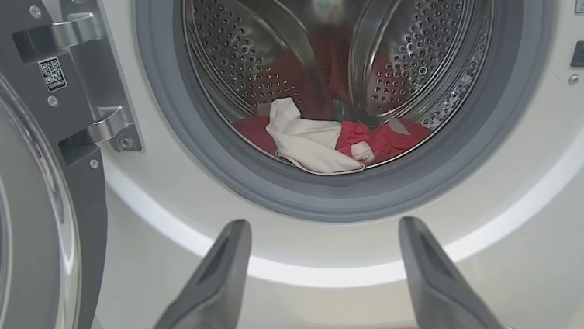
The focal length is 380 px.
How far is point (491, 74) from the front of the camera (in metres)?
0.320

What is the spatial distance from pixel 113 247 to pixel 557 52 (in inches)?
17.99

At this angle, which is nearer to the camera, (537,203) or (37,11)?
(37,11)

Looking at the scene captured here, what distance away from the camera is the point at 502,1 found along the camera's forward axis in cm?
30.3

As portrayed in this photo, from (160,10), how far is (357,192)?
0.234 m

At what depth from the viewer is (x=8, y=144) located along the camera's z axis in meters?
0.226

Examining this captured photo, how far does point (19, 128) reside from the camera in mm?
230

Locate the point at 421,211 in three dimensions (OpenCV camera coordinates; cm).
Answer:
(13.3, 4.8, 37.8)

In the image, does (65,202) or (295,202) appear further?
(295,202)

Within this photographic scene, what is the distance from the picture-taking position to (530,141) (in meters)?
0.329

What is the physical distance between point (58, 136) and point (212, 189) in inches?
5.65

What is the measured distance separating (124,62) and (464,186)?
1.069ft

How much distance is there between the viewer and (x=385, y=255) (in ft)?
1.314

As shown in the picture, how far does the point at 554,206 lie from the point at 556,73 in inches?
5.27

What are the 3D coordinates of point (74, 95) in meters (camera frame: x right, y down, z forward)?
(-0.154, -0.049, 0.280)

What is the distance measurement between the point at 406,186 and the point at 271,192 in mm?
134

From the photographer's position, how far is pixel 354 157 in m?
0.389

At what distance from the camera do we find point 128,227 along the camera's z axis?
39.0cm

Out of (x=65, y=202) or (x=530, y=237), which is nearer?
(x=65, y=202)

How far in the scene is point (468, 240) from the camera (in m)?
0.380

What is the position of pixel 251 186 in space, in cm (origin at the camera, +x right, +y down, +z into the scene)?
(-3.9, 2.2, 37.6)
